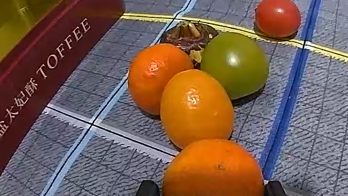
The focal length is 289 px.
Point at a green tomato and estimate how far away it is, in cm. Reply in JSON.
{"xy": [235, 63], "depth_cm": 14.3}
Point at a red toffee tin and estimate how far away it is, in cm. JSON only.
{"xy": [24, 86], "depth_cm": 15.8}
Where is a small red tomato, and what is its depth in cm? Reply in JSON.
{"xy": [278, 16], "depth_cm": 17.9}
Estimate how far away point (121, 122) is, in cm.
16.4
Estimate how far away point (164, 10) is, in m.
0.235
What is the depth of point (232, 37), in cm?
15.0
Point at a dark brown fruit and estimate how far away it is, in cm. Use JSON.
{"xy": [187, 35], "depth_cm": 17.2}
